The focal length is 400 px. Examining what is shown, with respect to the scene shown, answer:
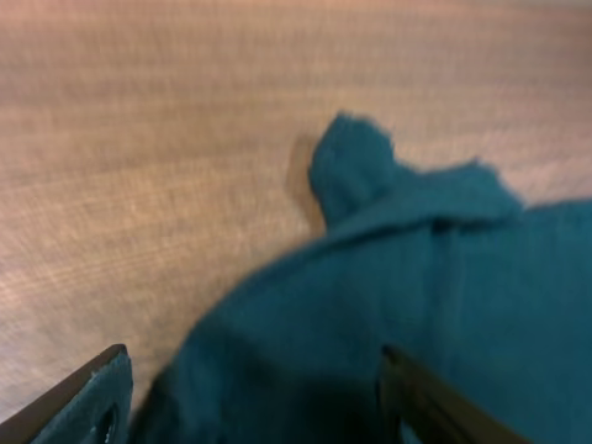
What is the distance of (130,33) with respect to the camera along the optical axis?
0.629ft

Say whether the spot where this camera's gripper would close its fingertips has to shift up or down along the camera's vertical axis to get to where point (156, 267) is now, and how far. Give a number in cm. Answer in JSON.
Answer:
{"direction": "up", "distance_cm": 1.8}

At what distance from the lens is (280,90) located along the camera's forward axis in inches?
8.13

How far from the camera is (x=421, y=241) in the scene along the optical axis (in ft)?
0.631

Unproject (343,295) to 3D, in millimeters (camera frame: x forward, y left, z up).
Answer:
(162, -18, -29)

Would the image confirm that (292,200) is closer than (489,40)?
Yes

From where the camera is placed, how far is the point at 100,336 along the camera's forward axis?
117 millimetres

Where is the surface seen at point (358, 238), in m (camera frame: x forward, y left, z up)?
(0.176, -0.026, -0.007)

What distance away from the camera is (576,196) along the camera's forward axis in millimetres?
246

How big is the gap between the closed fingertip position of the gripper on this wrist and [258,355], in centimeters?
4.4

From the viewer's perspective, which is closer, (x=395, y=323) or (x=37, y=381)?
(x=37, y=381)

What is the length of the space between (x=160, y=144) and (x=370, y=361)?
0.120 m

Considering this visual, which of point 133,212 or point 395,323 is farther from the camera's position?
point 395,323

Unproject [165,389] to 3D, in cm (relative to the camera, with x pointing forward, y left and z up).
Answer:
(11.7, 3.9, -5.1)

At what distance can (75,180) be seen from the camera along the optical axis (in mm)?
141

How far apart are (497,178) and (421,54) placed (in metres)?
0.102

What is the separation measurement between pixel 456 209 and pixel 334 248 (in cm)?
7.6

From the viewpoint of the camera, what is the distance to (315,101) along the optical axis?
0.211 m

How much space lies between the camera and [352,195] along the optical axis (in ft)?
0.602

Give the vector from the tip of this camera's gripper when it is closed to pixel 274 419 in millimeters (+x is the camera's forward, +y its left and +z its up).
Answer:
(37, -3, -31)

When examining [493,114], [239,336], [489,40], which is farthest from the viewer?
[489,40]

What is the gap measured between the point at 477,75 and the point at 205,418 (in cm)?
27.4

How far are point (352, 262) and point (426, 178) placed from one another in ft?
0.236

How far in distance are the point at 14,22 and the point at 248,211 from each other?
14.0 centimetres

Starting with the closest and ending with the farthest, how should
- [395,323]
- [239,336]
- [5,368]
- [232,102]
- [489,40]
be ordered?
[5,368] → [239,336] → [395,323] → [232,102] → [489,40]

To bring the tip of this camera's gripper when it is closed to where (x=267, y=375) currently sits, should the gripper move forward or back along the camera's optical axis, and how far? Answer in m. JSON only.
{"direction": "forward", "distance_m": 0.041}

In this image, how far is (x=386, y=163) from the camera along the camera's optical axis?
203 mm
